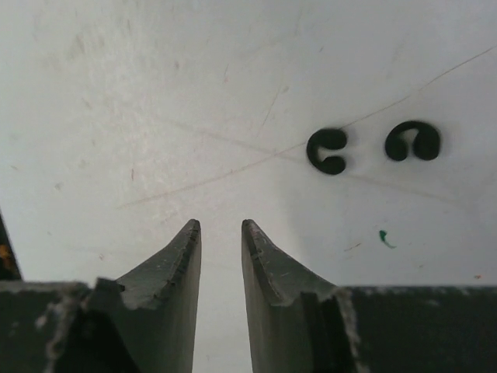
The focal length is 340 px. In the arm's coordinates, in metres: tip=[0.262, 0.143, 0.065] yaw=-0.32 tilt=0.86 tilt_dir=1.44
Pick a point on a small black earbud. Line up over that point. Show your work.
Small black earbud: at (427, 139)
Spot straight below the gripper: (241, 211)
Error right in the picture ~ 0.100 m
Error up in the picture ~ 0.041 m
Picture right, in the arm's axes = (cos(yaw), sin(yaw)) = (cos(-0.32), sin(-0.32)) = (0.949, -0.315)
Picture up, in the arm's axes = (-sin(yaw), cos(yaw)) = (0.315, 0.949)
Move = error right * picture right + error up * picture up = 0.100 * (0.949, -0.315) + 0.041 * (0.315, 0.949) = (0.108, 0.007) m
Goal = tip + move = (0.262, 0.143) + (0.108, 0.007) = (0.370, 0.150) m
Distance to move = sqrt(0.108**2 + 0.007**2) = 0.108 m
Lined up before the move (within 0.02 m)? 0.108 >= 0.02, so no
